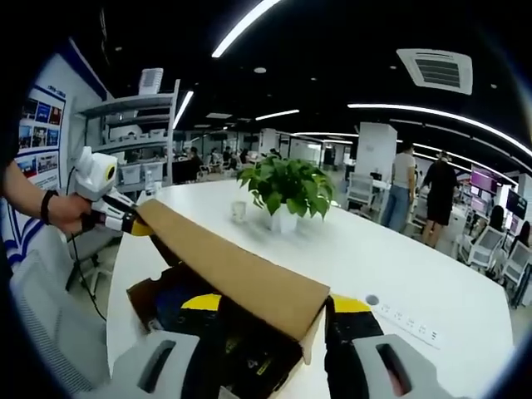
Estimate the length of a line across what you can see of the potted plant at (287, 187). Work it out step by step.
Physical size ≈ 24.1 cm
Edge pixels: (272, 156), (302, 217)
Apparent size = √((302 − 272)² + (217 − 156)²) = 68 px
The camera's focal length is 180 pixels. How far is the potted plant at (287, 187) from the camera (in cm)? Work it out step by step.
Depth = focal length × physical size / apparent size = 180 × 24.1 / 68 = 63.8 cm
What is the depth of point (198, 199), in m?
1.052
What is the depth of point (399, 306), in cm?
32.6
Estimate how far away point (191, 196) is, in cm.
111.5
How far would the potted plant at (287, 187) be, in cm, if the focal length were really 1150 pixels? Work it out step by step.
Depth = focal length × physical size / apparent size = 1150 × 24.1 / 68 = 407.6 cm
